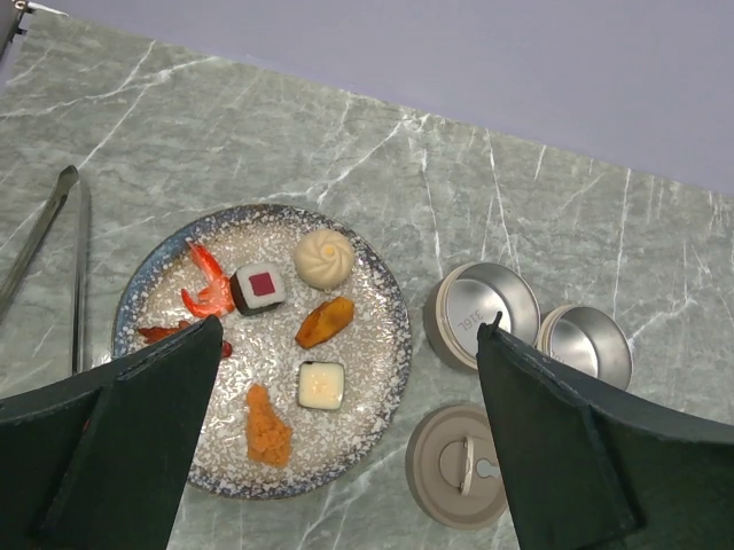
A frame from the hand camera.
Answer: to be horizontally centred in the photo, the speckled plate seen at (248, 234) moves right.
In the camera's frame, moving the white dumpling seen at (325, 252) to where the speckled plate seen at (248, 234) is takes 7.8 cm left, 1.9 cm up and 1.8 cm forward.
